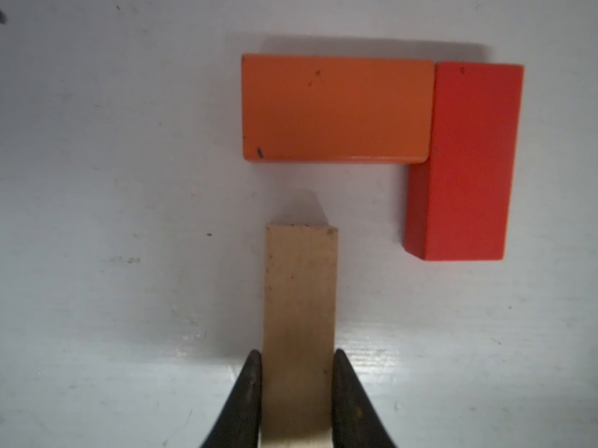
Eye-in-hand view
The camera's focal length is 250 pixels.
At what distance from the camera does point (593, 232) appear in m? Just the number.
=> 0.103
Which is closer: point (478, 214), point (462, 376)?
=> point (478, 214)
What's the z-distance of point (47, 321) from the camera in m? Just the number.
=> 0.096
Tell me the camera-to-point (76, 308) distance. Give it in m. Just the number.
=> 0.096
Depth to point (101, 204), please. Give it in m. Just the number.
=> 0.091
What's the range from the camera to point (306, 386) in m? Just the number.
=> 0.086
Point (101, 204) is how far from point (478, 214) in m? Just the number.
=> 0.133
